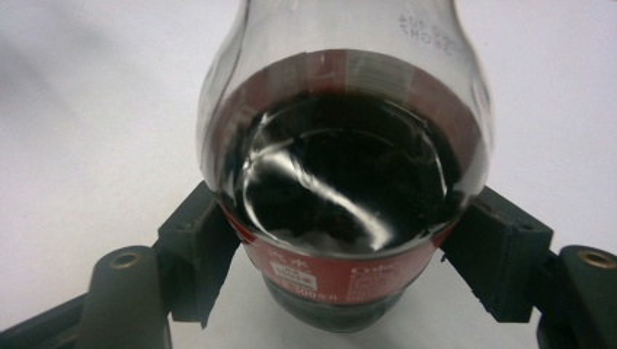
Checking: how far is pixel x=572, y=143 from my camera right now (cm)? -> Pixel x=572, y=143 lies at roughly 18.7 centimeters from the camera.
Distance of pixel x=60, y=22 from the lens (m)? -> Measured from the camera, pixel x=60, y=22 is 0.313 meters away.
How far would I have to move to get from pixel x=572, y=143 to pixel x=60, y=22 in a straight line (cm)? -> Pixel x=572, y=143 and pixel x=60, y=22 sit about 44.4 centimeters from each other.
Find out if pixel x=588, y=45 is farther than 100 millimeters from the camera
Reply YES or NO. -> YES.
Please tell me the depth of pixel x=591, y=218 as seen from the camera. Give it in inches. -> In camera coordinates, pixel x=591, y=218 has a depth of 6.3 inches.
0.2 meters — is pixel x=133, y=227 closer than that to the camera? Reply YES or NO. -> YES.
